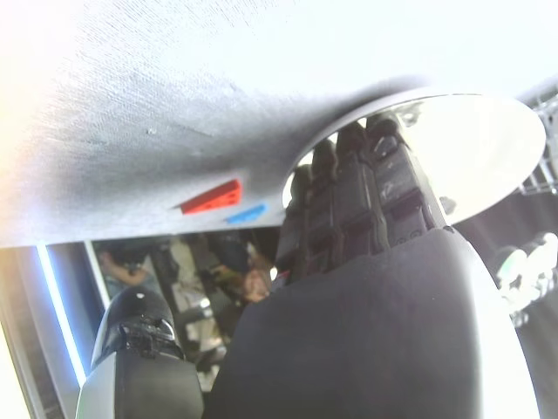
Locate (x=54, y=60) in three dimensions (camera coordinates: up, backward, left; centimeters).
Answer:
(3.8, -6.6, 5.8)

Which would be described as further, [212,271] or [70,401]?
[212,271]

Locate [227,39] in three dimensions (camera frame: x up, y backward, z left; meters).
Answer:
(0.052, -0.082, 0.020)

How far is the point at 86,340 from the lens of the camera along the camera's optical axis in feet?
1.380

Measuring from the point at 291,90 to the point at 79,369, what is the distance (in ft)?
1.597

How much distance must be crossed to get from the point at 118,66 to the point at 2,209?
102 millimetres

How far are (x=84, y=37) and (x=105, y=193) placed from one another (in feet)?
0.344

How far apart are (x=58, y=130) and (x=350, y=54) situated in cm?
10.6

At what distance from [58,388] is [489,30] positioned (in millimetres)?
558

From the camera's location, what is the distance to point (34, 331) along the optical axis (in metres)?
0.365

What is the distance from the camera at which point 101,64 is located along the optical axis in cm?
7.3

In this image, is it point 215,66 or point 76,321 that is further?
point 76,321

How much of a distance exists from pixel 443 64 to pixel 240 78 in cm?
11.5

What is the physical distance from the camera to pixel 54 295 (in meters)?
0.404

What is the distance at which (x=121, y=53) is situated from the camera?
7.2 cm

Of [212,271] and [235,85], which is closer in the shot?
[235,85]

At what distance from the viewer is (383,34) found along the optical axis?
10.8 centimetres

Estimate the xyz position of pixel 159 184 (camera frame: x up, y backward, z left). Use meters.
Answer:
(0.023, -0.169, 0.082)

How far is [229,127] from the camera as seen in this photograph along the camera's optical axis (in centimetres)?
13.4

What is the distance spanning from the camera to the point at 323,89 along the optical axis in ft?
0.434

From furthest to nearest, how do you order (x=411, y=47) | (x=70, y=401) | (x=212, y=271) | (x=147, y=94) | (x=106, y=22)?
1. (x=212, y=271)
2. (x=70, y=401)
3. (x=411, y=47)
4. (x=147, y=94)
5. (x=106, y=22)

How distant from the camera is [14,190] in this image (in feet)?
0.369

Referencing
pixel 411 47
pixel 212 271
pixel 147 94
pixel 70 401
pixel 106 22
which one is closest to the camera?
pixel 106 22
